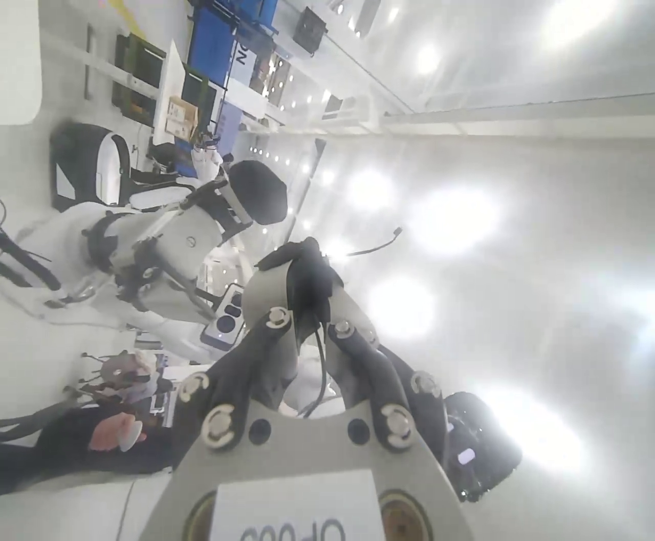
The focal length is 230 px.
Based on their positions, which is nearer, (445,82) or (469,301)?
(469,301)

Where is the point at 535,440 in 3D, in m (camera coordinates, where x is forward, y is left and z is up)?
(3.006, -2.898, -2.256)

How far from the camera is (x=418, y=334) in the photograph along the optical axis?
4.317 meters

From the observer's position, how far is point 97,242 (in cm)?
18.4

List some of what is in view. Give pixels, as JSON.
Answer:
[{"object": "zip tie", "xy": [373, 249]}]

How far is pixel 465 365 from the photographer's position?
3739 mm

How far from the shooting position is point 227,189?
18.1cm

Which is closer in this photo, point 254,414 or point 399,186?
point 254,414

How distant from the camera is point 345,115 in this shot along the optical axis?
5511mm

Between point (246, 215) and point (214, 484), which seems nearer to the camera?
point (214, 484)

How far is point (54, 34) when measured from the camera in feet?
4.414

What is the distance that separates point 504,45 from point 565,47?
0.879 meters

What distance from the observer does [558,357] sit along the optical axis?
2965mm

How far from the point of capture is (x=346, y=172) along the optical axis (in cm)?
576.8

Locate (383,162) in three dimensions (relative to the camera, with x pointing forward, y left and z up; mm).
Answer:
(5308, -1582, 2466)

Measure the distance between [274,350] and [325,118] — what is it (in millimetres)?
6962

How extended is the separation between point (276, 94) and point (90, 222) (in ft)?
24.419

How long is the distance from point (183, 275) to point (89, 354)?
4.318 meters
